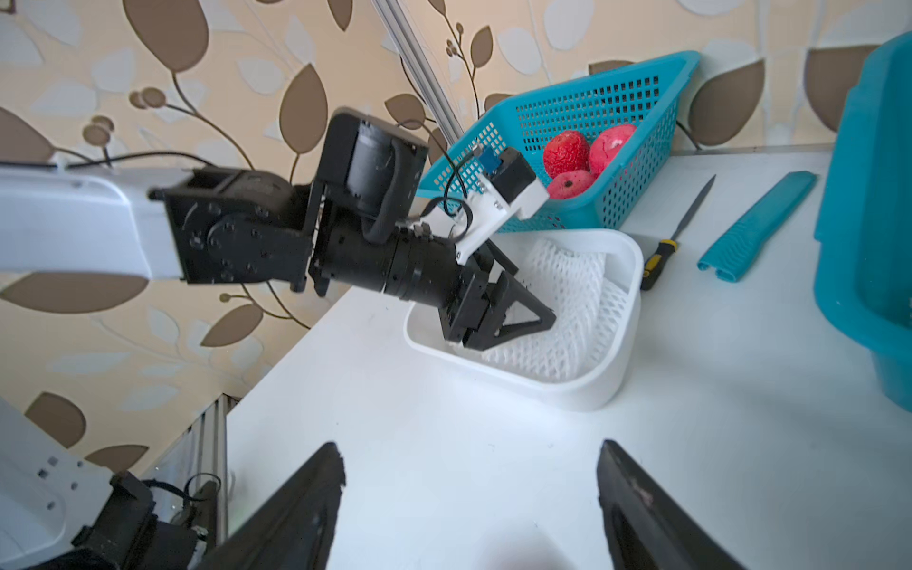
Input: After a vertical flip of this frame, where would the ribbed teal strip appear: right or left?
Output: Right.
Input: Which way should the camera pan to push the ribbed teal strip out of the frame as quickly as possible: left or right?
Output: Left.
